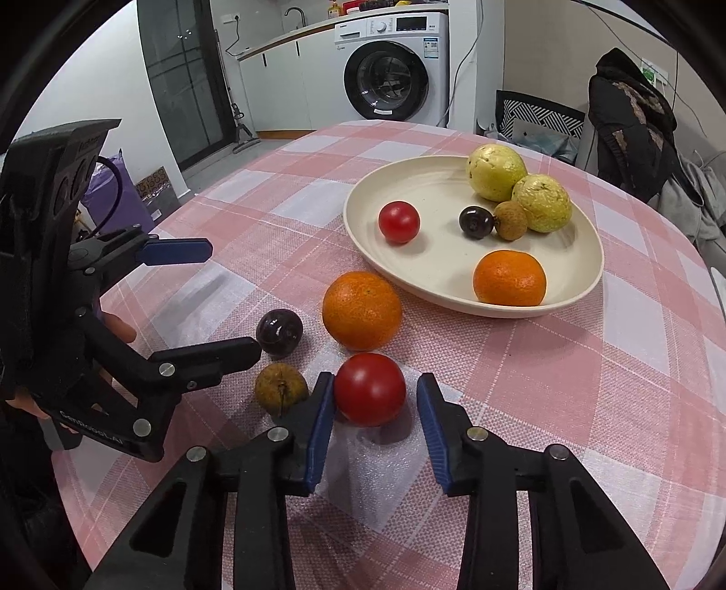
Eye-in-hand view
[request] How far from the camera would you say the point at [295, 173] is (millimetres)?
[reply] The depth is 302 mm.
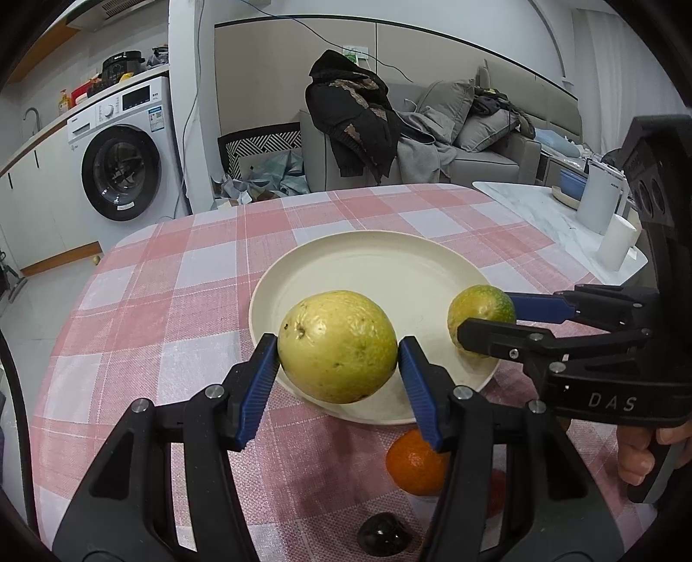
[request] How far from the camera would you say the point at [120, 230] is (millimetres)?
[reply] The depth is 1025 mm.
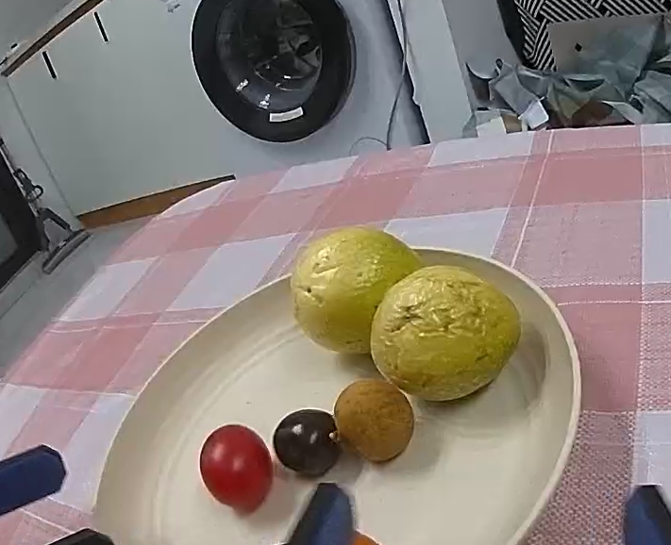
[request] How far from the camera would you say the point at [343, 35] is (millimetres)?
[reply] The depth is 1277 mm.
